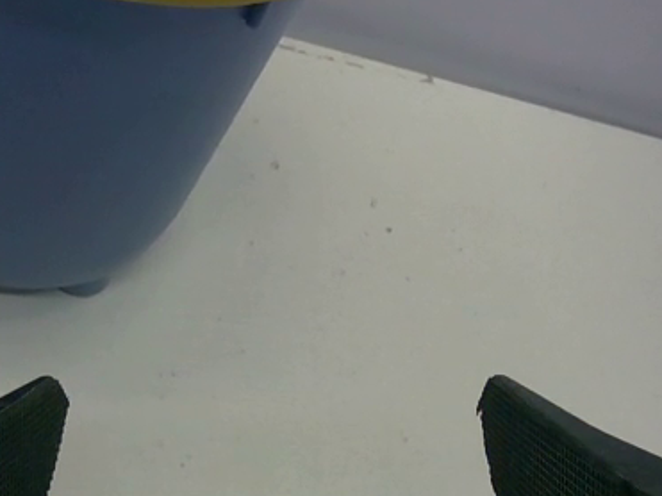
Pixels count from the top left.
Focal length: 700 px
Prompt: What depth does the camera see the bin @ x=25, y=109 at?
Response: approximately 26.2 centimeters

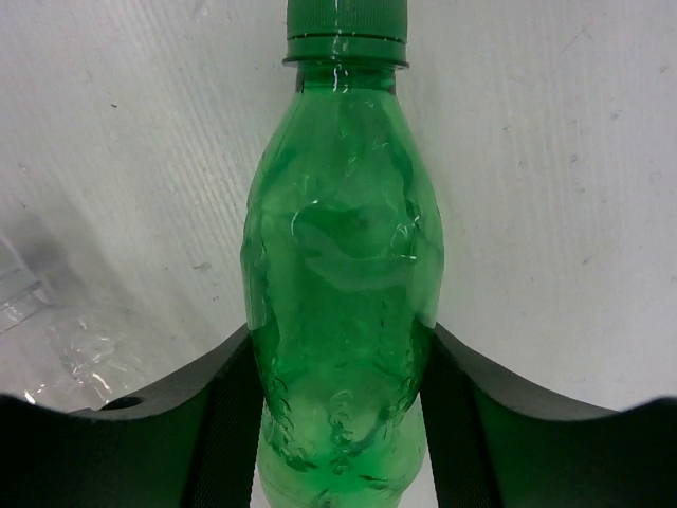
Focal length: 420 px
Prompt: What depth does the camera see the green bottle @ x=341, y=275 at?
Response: approximately 10.0 centimeters

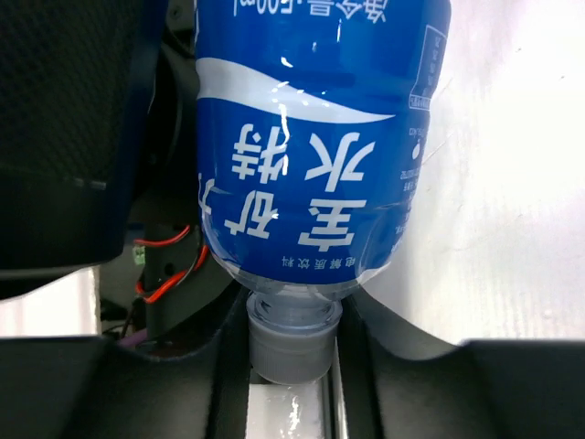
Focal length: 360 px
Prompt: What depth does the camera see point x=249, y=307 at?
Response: approximately 10.2 centimeters

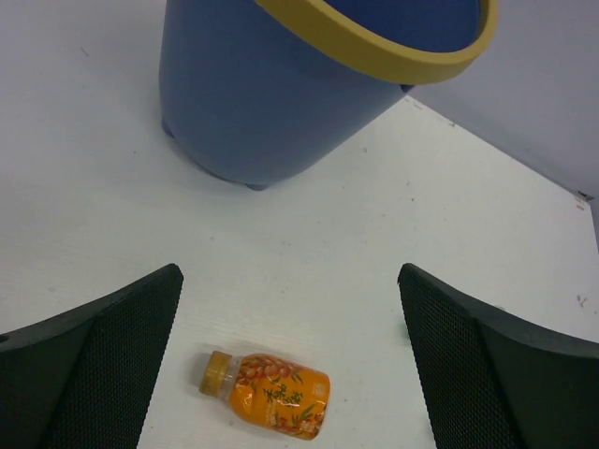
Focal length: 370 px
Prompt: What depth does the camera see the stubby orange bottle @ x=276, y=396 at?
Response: approximately 32.5 centimeters

